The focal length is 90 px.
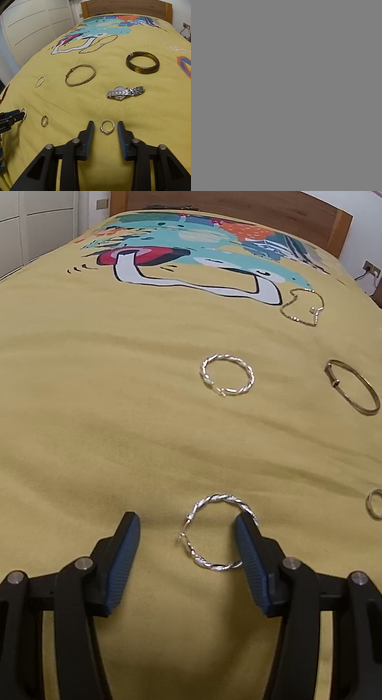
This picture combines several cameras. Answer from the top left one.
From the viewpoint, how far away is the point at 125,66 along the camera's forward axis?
174 mm

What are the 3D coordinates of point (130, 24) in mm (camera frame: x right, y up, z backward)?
(278, 629, -568)

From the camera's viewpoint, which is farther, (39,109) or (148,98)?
(39,109)

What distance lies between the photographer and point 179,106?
9.3 centimetres

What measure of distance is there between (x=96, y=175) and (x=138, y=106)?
0.105m

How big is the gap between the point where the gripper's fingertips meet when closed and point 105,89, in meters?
0.058

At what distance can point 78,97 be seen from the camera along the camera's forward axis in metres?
0.152

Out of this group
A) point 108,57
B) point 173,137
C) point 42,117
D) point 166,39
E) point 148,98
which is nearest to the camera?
point 173,137

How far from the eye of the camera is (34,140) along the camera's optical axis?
12.2 centimetres

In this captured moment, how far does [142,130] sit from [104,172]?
6.8 cm

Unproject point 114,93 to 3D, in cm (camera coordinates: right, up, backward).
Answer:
(2.9, 0.3, -13.6)

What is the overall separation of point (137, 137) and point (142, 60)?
0.162 meters

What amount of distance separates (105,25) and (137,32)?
43.2cm

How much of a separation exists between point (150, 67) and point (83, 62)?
0.155 metres

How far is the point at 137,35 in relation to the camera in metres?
0.310

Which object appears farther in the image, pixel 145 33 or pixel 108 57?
pixel 145 33

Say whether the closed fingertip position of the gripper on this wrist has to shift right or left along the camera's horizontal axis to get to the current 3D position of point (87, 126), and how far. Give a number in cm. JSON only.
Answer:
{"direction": "left", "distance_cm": 2.5}

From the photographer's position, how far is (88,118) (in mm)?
124

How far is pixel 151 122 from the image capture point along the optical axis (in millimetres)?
95

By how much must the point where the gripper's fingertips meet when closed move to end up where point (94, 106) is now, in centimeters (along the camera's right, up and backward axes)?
(-1.7, 2.7, -0.7)

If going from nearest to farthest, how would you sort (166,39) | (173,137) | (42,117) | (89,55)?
1. (173,137)
2. (42,117)
3. (89,55)
4. (166,39)

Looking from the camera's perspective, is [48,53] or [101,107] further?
[48,53]

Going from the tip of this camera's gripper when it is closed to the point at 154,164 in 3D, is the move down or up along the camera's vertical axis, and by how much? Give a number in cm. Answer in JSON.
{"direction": "down", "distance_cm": 1.9}

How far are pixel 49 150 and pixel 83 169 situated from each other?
5.1 cm

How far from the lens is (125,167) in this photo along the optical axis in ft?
0.239

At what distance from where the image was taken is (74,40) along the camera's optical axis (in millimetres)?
389

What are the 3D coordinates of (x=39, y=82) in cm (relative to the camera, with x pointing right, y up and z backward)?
(-16.1, 3.7, -22.3)
